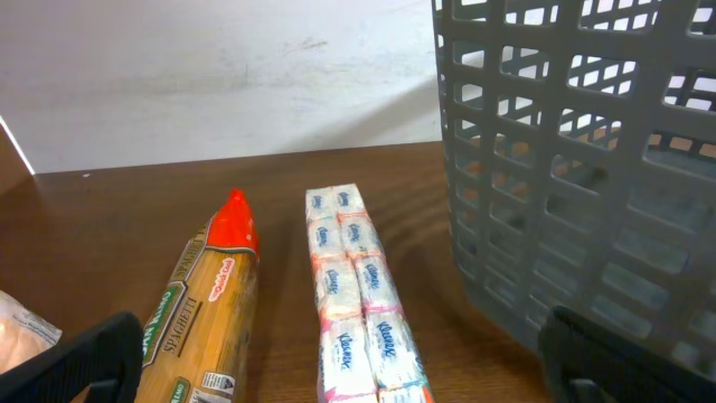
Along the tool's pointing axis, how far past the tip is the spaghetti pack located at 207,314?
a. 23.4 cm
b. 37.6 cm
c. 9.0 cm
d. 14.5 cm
d.
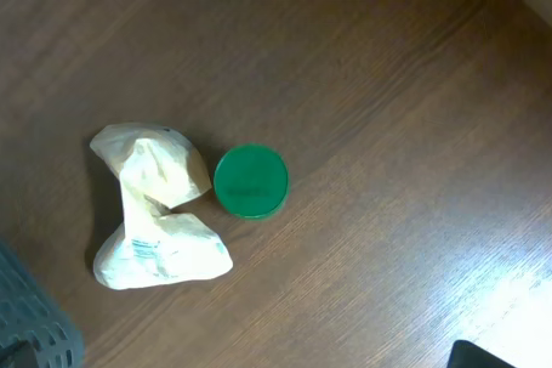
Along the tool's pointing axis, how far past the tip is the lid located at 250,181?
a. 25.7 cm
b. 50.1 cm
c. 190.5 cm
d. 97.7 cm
a.
